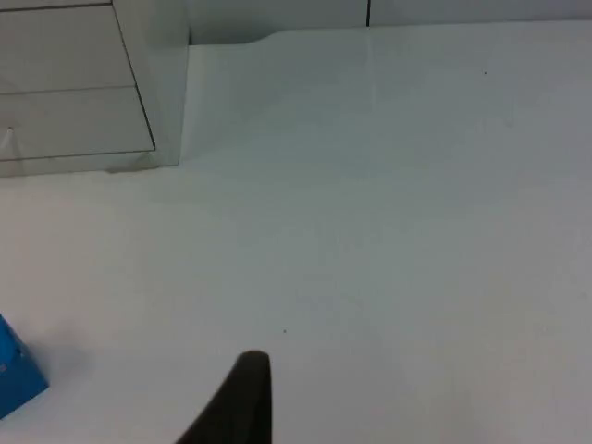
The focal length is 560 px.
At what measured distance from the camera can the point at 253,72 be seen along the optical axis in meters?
0.674

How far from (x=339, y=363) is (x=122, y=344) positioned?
0.171 metres

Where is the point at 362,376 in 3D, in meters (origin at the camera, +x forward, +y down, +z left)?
(0.420, 0.103, -0.050)

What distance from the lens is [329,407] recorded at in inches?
15.97

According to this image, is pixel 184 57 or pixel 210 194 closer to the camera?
pixel 210 194

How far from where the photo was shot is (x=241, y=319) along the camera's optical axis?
45.5 cm

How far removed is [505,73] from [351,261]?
33.0 cm

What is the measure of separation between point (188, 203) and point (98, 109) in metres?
0.115

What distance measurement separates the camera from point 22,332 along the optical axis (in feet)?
1.492

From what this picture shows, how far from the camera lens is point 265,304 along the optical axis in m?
0.463

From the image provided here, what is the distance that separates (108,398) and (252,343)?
11.1cm

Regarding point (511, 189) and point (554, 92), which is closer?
point (511, 189)

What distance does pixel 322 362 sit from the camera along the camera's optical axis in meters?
0.428

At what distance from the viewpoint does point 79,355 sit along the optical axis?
44.0 centimetres

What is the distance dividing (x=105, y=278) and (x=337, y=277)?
0.198m

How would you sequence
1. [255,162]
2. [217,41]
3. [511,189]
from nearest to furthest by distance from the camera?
[511,189] → [255,162] → [217,41]

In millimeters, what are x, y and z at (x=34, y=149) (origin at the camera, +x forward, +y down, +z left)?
(544, -85, 249)

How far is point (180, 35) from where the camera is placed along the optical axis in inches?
25.66

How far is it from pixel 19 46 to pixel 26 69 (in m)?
0.022

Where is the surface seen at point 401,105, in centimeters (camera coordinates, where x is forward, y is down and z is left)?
(62.4, -14.6, -11.8)

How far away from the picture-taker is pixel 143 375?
428 mm

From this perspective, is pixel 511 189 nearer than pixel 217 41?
Yes

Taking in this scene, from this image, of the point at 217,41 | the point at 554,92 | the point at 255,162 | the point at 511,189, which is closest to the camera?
the point at 511,189
